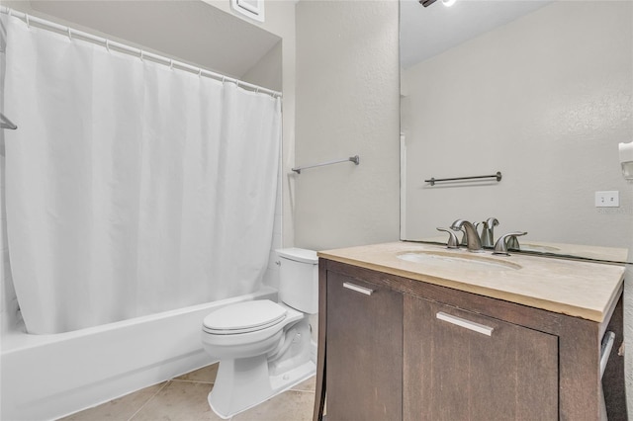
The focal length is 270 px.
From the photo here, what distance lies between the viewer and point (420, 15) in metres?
1.28

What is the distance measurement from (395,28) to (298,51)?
887 millimetres

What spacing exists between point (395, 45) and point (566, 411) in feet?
4.98

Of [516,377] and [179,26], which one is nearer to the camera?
[516,377]

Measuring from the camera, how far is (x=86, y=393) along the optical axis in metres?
1.31

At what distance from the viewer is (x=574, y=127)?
867mm

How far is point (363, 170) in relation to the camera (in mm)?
1537

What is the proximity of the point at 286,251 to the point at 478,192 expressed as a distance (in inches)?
44.7

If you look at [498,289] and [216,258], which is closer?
[498,289]

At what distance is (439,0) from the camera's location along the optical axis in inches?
48.1

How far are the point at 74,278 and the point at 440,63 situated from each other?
2070 millimetres

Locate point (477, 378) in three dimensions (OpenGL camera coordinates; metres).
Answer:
(0.35, -0.36, -0.58)

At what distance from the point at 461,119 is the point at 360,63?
2.33 ft

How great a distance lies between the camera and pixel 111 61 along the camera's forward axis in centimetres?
142

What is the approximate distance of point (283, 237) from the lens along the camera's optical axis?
204 centimetres

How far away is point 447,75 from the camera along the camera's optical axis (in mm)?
1188

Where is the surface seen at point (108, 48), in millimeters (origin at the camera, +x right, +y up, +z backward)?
(-1089, 846, -1404)

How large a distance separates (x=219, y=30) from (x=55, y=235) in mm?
1629

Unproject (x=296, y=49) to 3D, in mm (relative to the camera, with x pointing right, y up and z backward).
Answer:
(-156, 1235, -2062)

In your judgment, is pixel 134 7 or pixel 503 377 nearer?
pixel 503 377

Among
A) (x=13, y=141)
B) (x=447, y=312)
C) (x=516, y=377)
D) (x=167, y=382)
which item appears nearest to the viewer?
(x=516, y=377)

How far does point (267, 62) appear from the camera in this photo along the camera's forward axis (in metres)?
2.19

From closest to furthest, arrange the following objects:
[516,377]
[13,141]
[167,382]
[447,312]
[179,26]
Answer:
[516,377] → [447,312] → [13,141] → [167,382] → [179,26]
